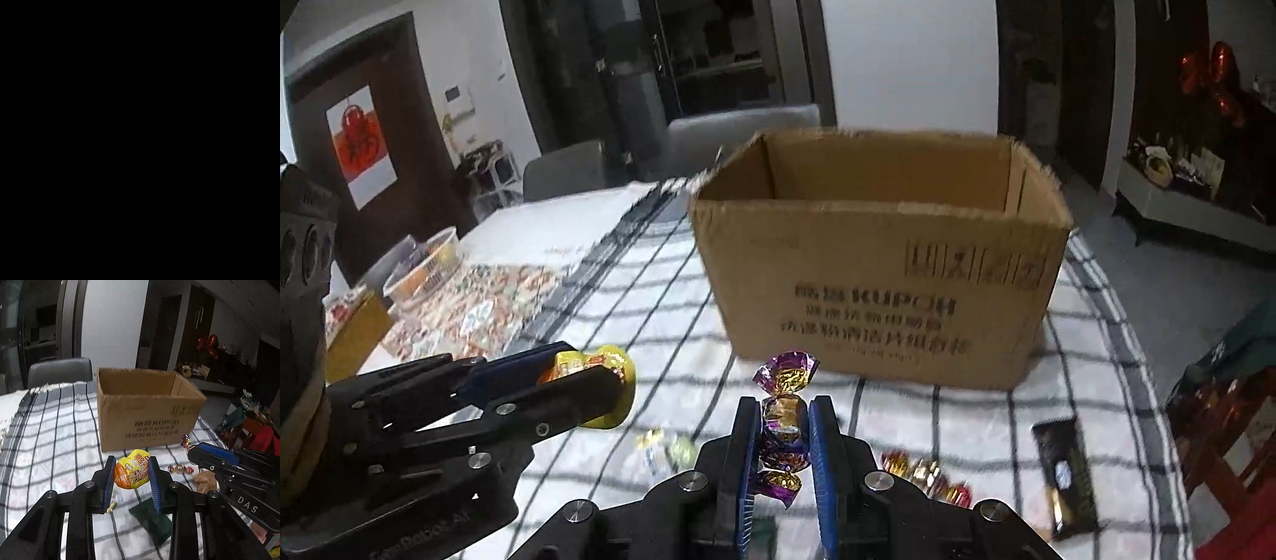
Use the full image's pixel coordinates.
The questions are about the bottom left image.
Estimate the distance between the camera and the open brown cardboard box @ (151, 417).
[A] 12.2 centimetres [B] 25.9 centimetres [C] 55.0 centimetres
Answer: [B]
I'm wondering how far the open brown cardboard box @ (151, 417) is from the dark green packet @ (151, 519).
[A] 11.2 centimetres [B] 33.0 centimetres [C] 6.5 centimetres [D] 19.2 centimetres
Answer: [D]
Check: the tan biscuit packet @ (205, 479) nearer than 40 centimetres to camera?
[A] Yes [B] No
Answer: [A]
Given the purple candy @ (185, 440) and the spot at (155, 389), return the one farther from the camera.
[A] the spot at (155, 389) [B] the purple candy @ (185, 440)
Answer: [A]
Let me know the depth of the spot at (115, 516).
[A] 18.6 centimetres [B] 28.4 centimetres [C] 43.4 centimetres
Answer: [A]
